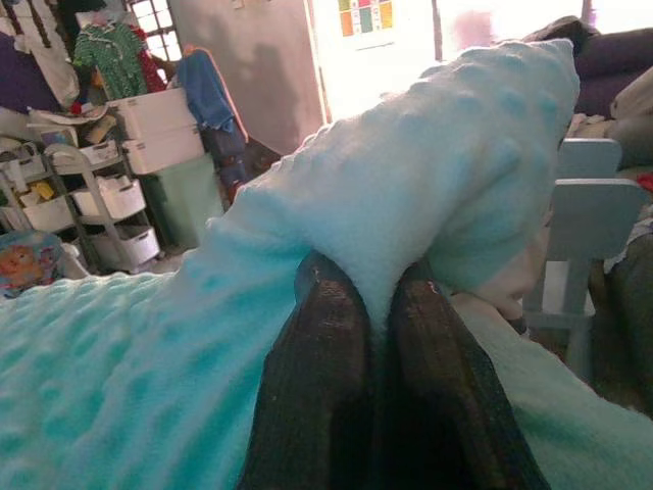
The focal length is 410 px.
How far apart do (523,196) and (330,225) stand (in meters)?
0.06

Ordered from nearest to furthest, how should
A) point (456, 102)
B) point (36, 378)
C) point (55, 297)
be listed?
point (456, 102) < point (36, 378) < point (55, 297)

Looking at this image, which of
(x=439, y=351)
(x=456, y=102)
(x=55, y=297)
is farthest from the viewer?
(x=55, y=297)

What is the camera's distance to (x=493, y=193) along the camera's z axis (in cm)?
11.0

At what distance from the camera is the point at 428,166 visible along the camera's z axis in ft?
0.31

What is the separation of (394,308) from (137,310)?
0.349 feet

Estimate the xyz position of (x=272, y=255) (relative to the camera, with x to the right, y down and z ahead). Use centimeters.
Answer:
(-1.3, 0.4, 10.7)

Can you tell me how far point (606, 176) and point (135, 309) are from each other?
116.1 cm

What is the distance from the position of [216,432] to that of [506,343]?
7.2 centimetres

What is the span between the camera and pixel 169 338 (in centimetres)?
10.7

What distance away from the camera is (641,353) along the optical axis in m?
0.83

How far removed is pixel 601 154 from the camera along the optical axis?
1.00 metres

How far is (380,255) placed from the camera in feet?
0.26

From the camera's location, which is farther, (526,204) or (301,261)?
(526,204)

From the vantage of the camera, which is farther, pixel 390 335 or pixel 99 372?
pixel 99 372

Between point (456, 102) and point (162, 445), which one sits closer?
point (162, 445)

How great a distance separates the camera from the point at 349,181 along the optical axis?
3.68 inches

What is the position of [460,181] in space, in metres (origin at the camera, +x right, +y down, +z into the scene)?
(0.031, -0.013, 0.096)

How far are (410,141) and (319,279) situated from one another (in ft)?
0.15

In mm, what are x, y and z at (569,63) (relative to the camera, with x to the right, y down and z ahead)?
(93, -67, 156)

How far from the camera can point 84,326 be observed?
0.518 ft

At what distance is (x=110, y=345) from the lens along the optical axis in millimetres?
135
